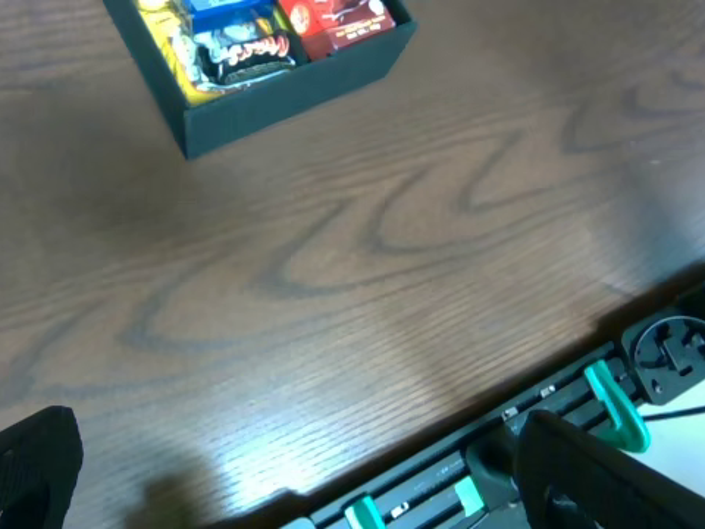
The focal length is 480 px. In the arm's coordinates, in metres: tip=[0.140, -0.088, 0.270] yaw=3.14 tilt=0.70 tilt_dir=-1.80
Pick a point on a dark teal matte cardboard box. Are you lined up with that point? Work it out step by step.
Dark teal matte cardboard box: pixel (210, 124)
Where the gripper would land if lowered straight down: (222, 389)
Offset right in the image ≈ -0.019 m
Offset up in the image ≈ 0.192 m
Image right, in the arm's axes = (cos(yaw), sin(yaw)) = (cos(3.14), sin(3.14)) = (-1.000, 0.002)
Image up, in the arm's axes = (-sin(yaw), cos(yaw)) = (-0.002, -1.000)
Move = offset right × image right + offset up × image up = -0.019 × (-1.000, 0.002) + 0.192 × (-0.002, -1.000) = (0.019, -0.192) m
Target = tip + move = (0.140, -0.088) + (0.019, -0.192) = (0.159, -0.280) m
Length of the move = √(0.019² + (-0.192)²) = 0.193 m
Lined up (within 0.02 m)? 0.193 ≥ 0.02, so no
